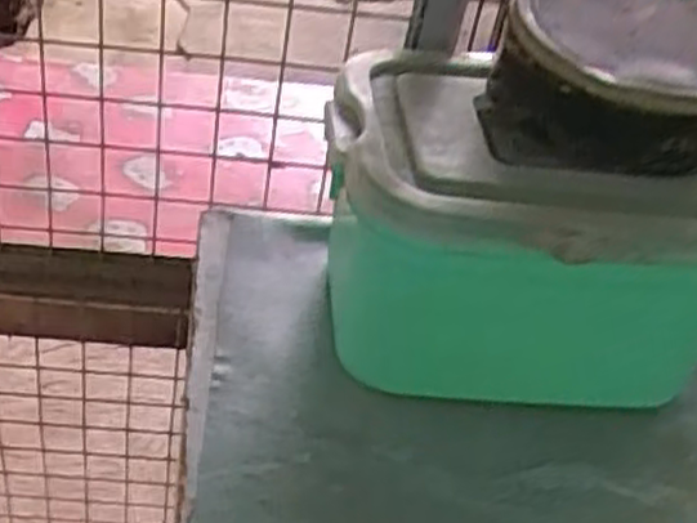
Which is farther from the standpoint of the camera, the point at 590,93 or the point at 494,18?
the point at 494,18

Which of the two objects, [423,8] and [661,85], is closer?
[661,85]

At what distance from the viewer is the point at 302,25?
101.6cm

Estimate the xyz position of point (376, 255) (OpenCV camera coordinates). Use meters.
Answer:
(0.021, -0.004, 0.768)

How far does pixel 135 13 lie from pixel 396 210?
706 mm

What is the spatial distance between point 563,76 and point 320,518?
15.35 inches

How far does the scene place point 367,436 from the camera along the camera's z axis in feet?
2.719

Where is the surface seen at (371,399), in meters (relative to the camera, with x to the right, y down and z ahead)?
(0.020, 0.124, 0.876)

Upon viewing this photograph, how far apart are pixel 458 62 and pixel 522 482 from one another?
0.383 m

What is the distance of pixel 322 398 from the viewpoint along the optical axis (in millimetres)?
861

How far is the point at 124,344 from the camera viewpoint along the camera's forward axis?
4.033ft

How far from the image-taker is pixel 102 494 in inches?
58.67

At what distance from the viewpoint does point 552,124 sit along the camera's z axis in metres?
0.800

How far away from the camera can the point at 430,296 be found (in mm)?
768

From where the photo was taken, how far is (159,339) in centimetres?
122.0

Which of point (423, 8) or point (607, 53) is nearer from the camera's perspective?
point (607, 53)

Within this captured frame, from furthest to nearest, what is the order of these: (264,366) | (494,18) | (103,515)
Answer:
(103,515) > (494,18) > (264,366)

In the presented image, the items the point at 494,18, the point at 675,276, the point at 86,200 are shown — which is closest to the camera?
the point at 675,276

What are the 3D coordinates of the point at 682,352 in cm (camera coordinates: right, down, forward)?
(27.1, 7.6, 84.0)

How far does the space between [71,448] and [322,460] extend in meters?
0.727

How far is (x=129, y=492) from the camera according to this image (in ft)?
4.884

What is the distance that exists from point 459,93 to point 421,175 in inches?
6.33

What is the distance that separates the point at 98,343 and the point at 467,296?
62.9 cm
